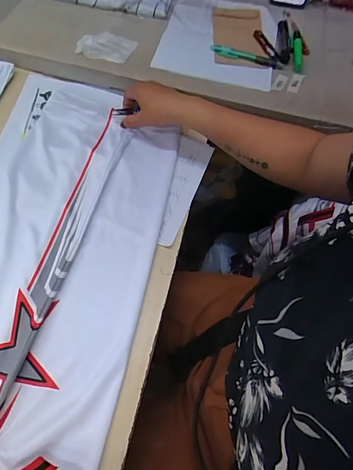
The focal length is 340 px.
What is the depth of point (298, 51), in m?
0.642
